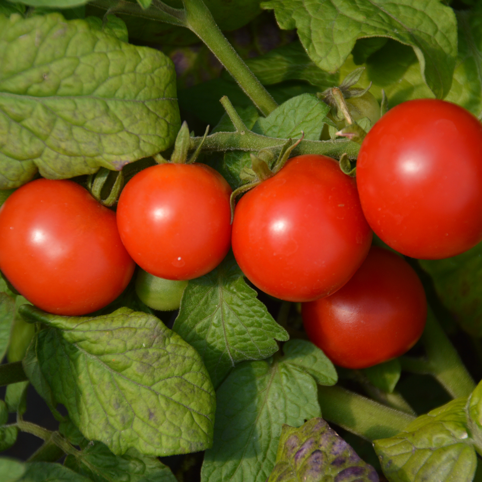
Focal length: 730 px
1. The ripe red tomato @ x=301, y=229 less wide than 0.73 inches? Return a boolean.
False
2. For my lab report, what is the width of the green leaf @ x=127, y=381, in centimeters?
3.4 centimeters
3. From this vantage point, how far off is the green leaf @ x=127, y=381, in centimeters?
18.3 centimeters
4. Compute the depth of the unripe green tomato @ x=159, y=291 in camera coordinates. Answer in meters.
0.196 meters
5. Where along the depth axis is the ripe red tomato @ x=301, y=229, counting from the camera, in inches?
6.4 inches
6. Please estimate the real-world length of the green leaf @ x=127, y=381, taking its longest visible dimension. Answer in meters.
0.057 meters
